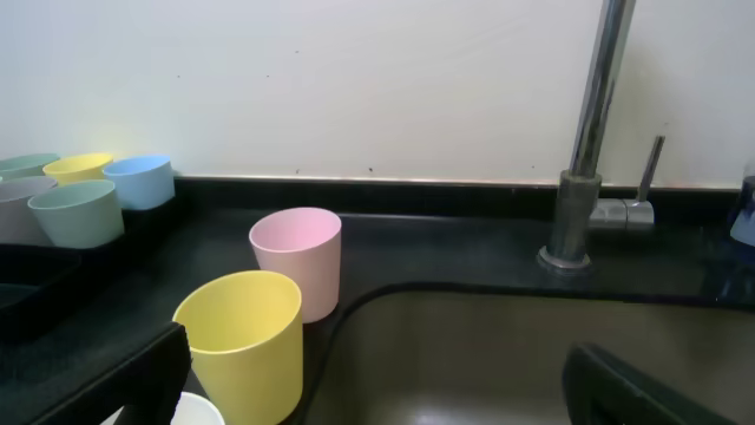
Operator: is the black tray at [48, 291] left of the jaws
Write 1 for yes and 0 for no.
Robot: 1
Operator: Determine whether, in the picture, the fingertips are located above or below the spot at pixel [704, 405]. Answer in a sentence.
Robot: In the picture, the fingertips are above the spot at pixel [704, 405].
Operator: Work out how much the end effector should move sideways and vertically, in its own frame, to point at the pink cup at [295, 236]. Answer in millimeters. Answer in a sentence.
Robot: The alignment correction needed for the pink cup at [295, 236] in the gripper's frame is 78mm left and 111mm down.
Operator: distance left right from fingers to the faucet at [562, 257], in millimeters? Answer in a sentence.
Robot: The lateral move that lines the hand up with the faucet at [562, 257] is 183mm right.
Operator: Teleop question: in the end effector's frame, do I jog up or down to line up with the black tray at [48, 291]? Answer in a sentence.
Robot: In the gripper's frame, pointing straight at the black tray at [48, 291] requires the gripper to move down.
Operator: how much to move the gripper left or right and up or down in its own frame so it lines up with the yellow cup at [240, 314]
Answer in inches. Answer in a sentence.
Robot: To line the gripper up with the yellow cup at [240, 314] in its own frame, it should move 3.9in left and 4.7in down.
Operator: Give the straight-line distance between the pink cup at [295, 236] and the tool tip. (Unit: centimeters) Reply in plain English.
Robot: Straight-line range from the fingertips to the pink cup at [295, 236]: 26.6cm.
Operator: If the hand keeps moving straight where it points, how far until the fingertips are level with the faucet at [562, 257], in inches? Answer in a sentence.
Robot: The faucet at [562, 257] lies ahead of the gripper tips, along the gripper axis, by 9.9in.
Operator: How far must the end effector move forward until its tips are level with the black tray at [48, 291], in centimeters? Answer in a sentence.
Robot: The forward offset of the black tray at [48, 291] from the gripper's fingertips along the approach axis is 18.7cm.
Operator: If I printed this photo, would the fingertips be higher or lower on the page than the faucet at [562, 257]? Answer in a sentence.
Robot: The fingertips are lower in the photo.
